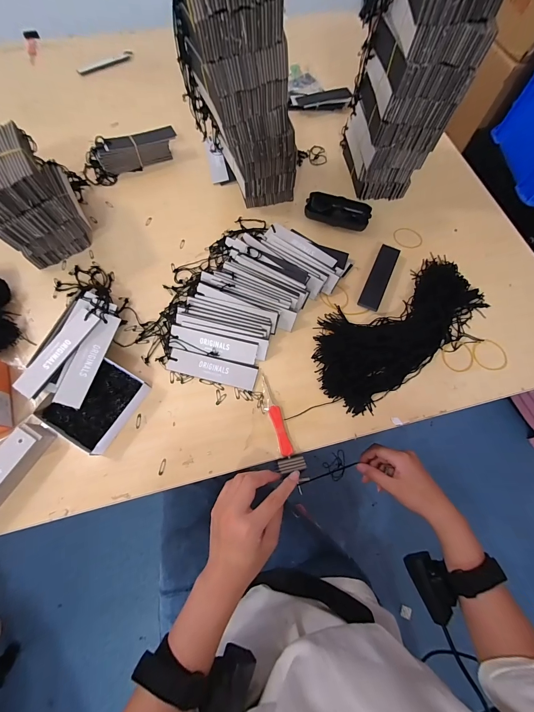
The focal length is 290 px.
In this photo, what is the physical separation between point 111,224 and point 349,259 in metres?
0.416

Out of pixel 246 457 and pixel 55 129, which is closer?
pixel 246 457

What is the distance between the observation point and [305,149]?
0.578m

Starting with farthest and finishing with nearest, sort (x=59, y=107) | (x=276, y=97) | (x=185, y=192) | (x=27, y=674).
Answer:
(x=27, y=674)
(x=59, y=107)
(x=185, y=192)
(x=276, y=97)

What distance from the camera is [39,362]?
0.362m

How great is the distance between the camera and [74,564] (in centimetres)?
91.6

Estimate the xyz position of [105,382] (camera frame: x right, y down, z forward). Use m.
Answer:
(-0.214, 0.035, 0.379)

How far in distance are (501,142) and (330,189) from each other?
59.2cm

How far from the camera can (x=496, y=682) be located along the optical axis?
0.907 feet

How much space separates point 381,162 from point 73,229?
495mm

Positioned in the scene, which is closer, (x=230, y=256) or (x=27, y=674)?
(x=230, y=256)

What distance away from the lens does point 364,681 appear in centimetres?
25.1

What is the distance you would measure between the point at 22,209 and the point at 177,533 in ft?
1.725

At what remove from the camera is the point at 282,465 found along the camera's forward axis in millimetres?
357

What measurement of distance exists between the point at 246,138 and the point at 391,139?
221mm

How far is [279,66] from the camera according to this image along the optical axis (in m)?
0.327

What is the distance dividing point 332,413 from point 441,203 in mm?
455

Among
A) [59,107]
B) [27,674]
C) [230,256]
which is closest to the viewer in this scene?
[230,256]

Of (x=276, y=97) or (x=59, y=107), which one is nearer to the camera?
(x=276, y=97)

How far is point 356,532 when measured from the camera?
967 mm

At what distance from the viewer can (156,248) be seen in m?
0.484

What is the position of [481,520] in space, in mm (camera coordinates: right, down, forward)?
(815, 626, 1090)

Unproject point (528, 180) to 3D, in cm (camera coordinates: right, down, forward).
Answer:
(62.3, -41.7, 68.1)
